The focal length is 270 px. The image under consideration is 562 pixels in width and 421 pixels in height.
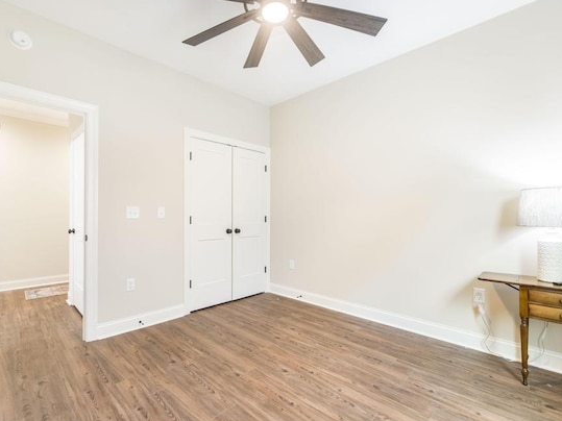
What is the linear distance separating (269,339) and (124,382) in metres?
1.23

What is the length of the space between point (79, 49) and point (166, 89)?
81cm

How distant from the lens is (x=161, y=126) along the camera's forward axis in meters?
2.92

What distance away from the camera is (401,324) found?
2.89 m

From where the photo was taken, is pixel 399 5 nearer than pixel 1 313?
Yes

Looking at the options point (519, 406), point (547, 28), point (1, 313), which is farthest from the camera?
point (1, 313)

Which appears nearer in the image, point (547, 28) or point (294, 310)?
point (547, 28)

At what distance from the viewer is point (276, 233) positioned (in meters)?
4.08

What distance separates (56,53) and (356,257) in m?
3.53

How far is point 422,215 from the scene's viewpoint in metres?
2.79

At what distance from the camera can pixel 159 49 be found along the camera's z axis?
2.68 metres

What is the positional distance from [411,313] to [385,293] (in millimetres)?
297

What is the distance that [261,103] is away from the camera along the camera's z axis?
4.04 m

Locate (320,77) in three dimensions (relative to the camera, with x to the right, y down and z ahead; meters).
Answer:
(0.46, -1.59, 3.33)

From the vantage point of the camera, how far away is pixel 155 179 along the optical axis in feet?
9.44

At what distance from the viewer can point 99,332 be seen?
2.44m

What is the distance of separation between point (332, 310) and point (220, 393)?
6.26 ft

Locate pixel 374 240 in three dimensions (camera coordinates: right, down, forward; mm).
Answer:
(1029, 331, 3095)

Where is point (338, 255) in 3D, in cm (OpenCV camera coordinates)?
(69, 56, 339)

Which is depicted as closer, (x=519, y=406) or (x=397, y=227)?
(x=519, y=406)

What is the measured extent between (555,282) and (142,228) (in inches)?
135

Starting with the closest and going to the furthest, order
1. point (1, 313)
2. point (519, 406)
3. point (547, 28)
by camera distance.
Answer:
point (519, 406) < point (547, 28) < point (1, 313)

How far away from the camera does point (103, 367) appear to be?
2002 mm
